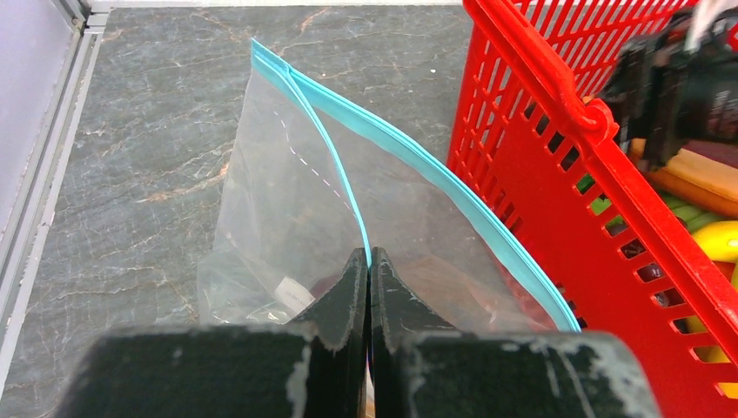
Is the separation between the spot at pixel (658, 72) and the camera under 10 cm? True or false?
false
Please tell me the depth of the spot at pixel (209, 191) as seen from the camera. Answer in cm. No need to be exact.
43 cm
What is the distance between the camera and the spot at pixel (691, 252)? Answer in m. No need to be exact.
0.18 m
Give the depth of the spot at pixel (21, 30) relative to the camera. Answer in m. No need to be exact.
0.48 m
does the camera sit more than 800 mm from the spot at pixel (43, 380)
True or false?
false
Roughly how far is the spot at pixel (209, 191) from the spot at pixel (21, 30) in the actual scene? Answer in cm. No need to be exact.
34 cm
